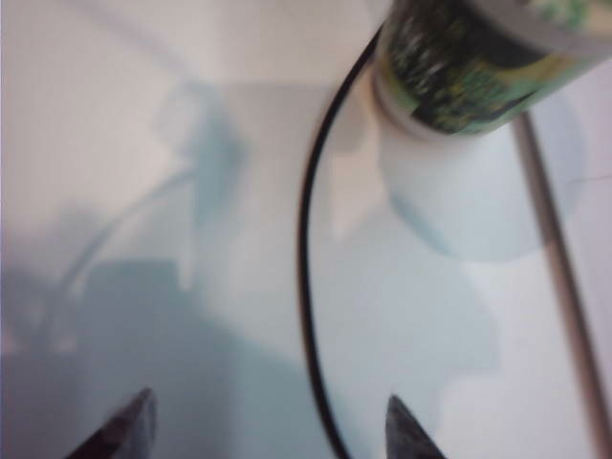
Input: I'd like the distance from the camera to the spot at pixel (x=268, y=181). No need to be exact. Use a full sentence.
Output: The spot at pixel (x=268, y=181) sits 18 centimetres from the camera.
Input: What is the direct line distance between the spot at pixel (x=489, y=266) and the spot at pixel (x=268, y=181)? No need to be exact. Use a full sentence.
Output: The distance of the spot at pixel (x=489, y=266) from the spot at pixel (x=268, y=181) is about 10 centimetres.
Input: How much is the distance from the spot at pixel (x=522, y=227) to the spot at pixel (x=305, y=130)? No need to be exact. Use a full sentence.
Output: As the crow flies, the spot at pixel (x=522, y=227) to the spot at pixel (x=305, y=130) is 11 centimetres.
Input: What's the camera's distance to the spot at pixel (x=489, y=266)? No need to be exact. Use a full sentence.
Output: Relative to the camera, the spot at pixel (x=489, y=266) sits at a depth of 19 centimetres.
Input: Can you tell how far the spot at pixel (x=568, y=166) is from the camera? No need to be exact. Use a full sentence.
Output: From the lens, the spot at pixel (x=568, y=166) is about 20 centimetres away.
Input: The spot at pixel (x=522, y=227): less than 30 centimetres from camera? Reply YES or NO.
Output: YES
